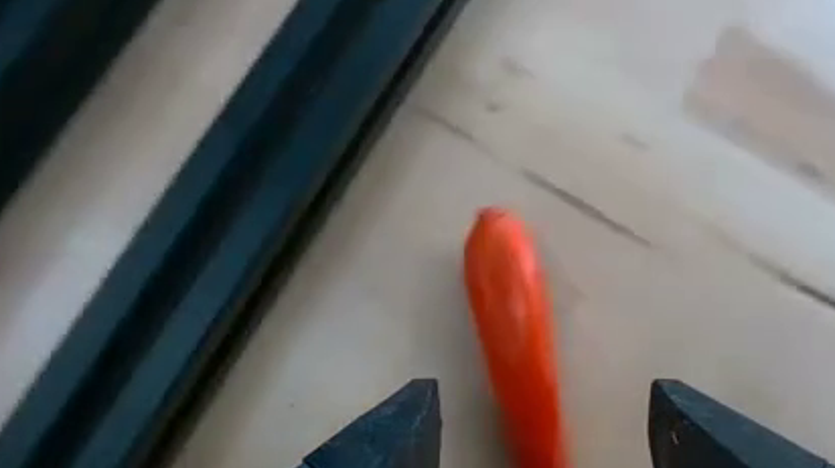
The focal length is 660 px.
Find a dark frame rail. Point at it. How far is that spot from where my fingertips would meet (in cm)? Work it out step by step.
Where the fingertips would meet: at (553, 414), depth: about 11.0 cm
Dark frame rail: at (225, 213), depth: about 11.5 cm
Ahead = object depth - fingertip depth = 11.5 - 11.0 = 0.5 cm
Right of the fingertips: about -5.7 cm
Down from the fingertips: about -3.4 cm
Distance = sqrt(ahead^2 + right^2 + down^2) = sqrt(0.5^2 + (-5.7)^2 + (-3.4)^2) = 6.7 cm
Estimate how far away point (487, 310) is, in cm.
12.2
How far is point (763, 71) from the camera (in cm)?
14.4
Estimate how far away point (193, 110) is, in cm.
13.4
